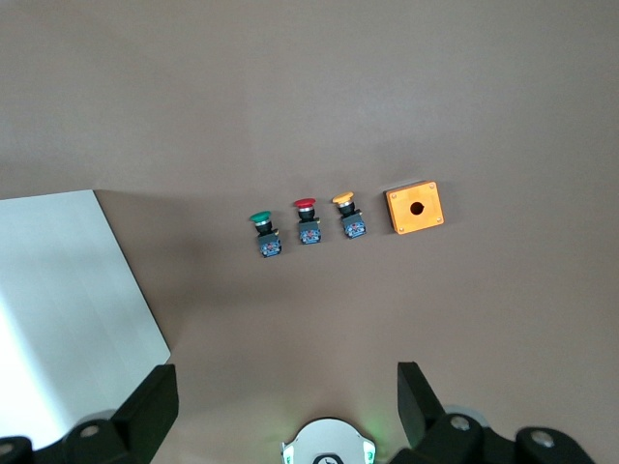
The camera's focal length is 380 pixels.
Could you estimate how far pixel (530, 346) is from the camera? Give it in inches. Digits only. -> 28.2
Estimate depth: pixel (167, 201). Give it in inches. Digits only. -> 26.8
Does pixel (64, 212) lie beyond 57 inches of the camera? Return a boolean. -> false
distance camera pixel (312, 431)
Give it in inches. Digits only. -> 29.1
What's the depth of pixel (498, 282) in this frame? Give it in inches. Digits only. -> 27.3
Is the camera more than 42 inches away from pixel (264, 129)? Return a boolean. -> false
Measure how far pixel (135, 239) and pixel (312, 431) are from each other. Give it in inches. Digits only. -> 20.0
